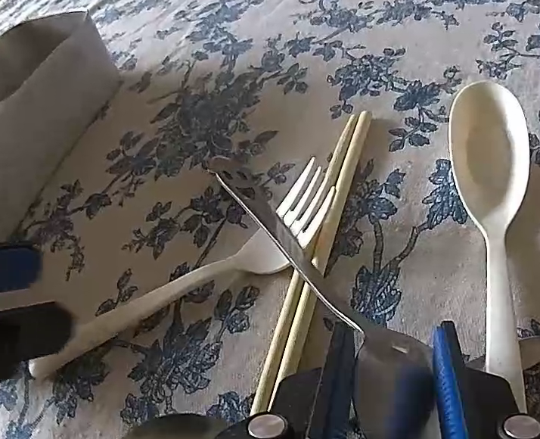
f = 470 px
**Is it the surface at (16, 311) or the surface at (157, 392) that's farther from the camera?**
surface at (157, 392)

**Roughly how far is the surface at (183, 70) from the surface at (536, 364) in the actual scene in centimeters? Digits only.**
24.9

**distance camera the surface at (183, 70)
Answer in centimeters. Digits only.**
27.8

**What's the distance from my viewpoint to the surface at (249, 107) in centimeters? Digits only.**
23.7

**Say which is more distant from the camera: the surface at (536, 364) or the surface at (121, 194).**
surface at (121, 194)

**Are the camera and the surface at (436, 76) separated by more than 30 centimetres? (yes/no)**
no

**How far is the surface at (16, 311) away from the surface at (157, 392) in centimeters? Digits only.**
6.1

